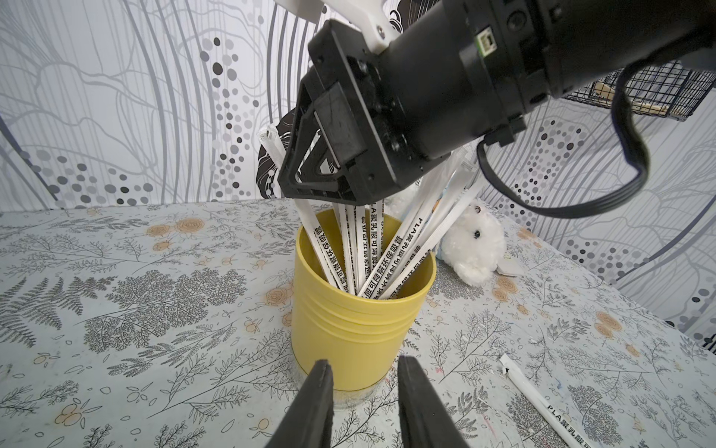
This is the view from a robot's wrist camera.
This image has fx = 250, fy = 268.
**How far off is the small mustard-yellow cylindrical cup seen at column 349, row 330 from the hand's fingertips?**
That's about 8.3 centimetres.

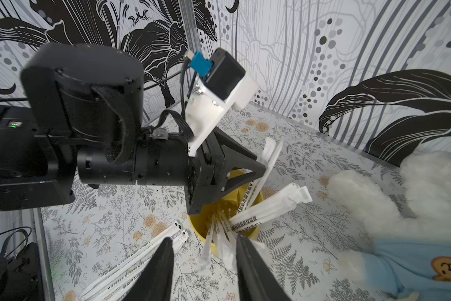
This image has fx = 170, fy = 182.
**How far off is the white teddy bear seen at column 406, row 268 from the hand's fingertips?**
That's about 34.0 centimetres.

